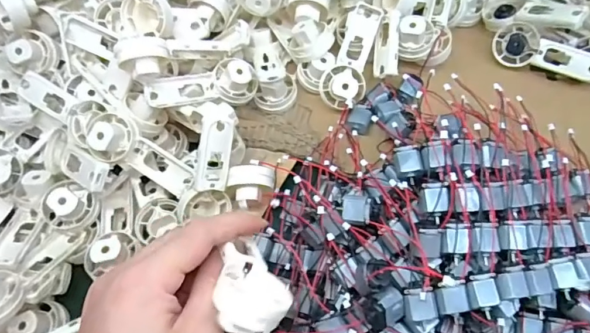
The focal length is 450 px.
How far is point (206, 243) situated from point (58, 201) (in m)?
0.166

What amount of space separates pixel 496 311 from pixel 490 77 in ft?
0.779

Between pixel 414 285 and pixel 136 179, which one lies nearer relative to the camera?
pixel 414 285

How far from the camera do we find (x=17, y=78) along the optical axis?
16.37 inches

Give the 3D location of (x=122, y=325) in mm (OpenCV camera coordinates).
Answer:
(-80, 74, 219)

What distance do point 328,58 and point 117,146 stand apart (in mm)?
189

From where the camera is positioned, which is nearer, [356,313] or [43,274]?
[356,313]

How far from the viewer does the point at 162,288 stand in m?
0.232

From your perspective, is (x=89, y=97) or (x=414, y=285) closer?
(x=414, y=285)

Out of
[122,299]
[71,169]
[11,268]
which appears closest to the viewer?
[122,299]

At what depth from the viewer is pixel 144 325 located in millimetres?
222

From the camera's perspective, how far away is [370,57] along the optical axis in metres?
0.396

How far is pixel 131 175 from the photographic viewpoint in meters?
0.391

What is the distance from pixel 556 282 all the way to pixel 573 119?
17.8 cm

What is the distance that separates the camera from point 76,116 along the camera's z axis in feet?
1.272

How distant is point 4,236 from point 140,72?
162 millimetres

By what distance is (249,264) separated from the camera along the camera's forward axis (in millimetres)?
257

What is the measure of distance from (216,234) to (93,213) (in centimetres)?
16.7

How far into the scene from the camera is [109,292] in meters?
0.228

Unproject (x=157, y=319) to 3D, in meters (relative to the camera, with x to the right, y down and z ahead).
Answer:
(-0.066, 0.074, 0.225)

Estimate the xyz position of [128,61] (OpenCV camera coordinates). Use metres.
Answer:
(-0.125, -0.079, 0.350)

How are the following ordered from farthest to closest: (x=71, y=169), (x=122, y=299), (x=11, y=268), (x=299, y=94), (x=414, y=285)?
(x=299, y=94) → (x=71, y=169) → (x=11, y=268) → (x=414, y=285) → (x=122, y=299)

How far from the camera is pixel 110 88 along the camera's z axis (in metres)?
0.394
